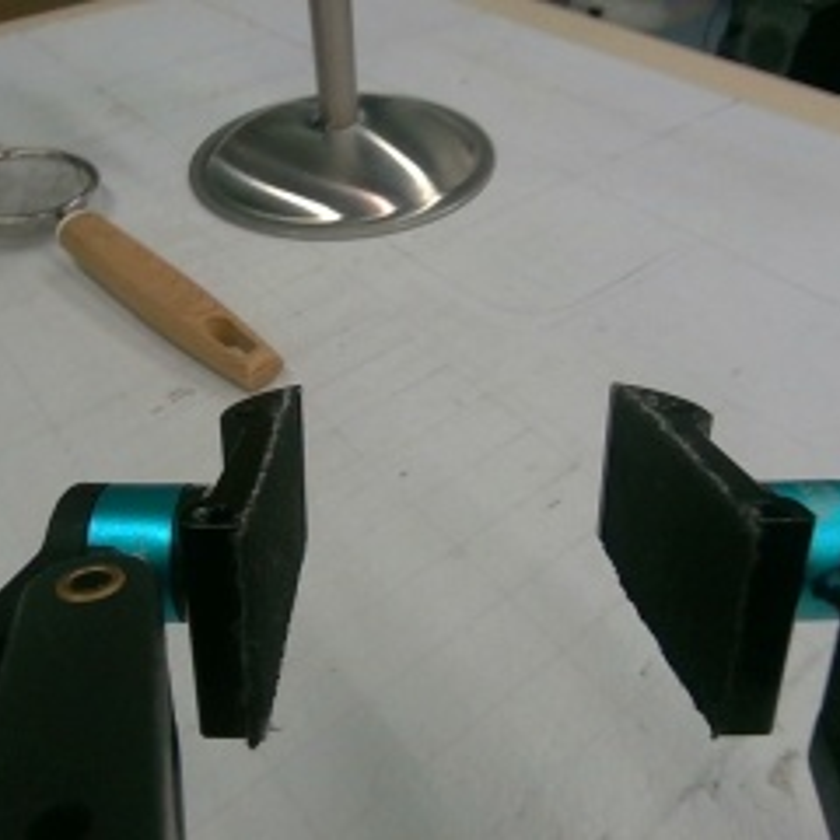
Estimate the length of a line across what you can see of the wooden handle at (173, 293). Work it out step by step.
Physical span ≈ 2.2 cm
Edges: (149, 324), (186, 277)
Span in pixels = √((186 − 149)² + (324 − 277)²) = 60 px
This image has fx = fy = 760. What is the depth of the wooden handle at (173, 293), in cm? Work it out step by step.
Depth = focal length × physical span / span in pixels = 760 × 2.2 / 60 = 27.9 cm
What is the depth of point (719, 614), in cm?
7.8
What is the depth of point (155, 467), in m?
0.236
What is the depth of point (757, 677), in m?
0.076
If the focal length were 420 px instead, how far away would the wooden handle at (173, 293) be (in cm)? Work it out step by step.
Depth = focal length × physical span / span in pixels = 420 × 2.2 / 60 = 15.4 cm
